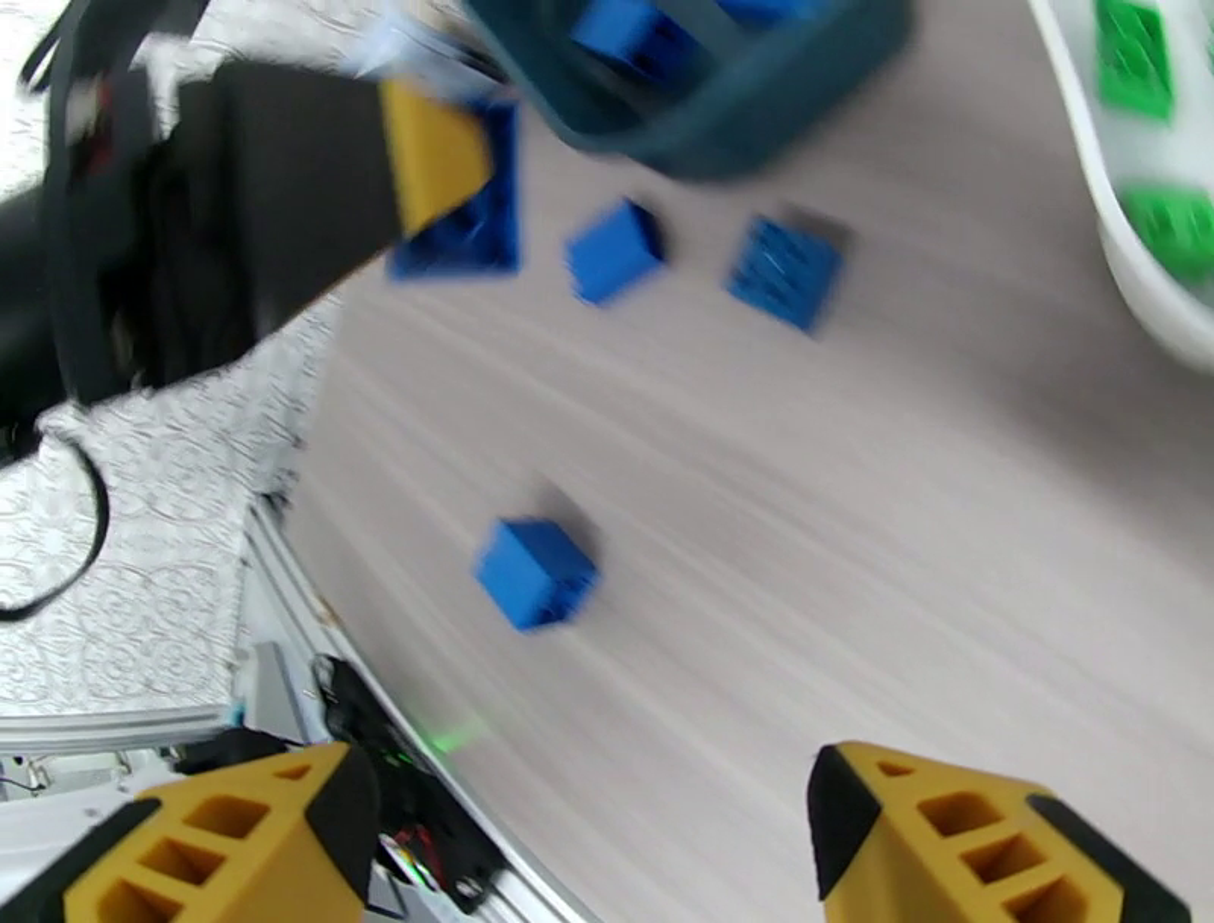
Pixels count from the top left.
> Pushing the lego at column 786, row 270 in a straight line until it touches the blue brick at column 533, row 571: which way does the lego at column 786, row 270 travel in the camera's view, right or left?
Left
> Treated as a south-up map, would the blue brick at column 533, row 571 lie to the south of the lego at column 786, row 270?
No
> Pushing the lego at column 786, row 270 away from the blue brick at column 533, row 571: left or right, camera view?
Right
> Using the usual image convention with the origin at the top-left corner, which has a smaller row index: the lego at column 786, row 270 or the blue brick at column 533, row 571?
The lego
